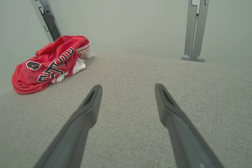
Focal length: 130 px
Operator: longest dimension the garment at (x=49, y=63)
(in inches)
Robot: 9.9
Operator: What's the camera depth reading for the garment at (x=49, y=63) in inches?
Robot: 13.5
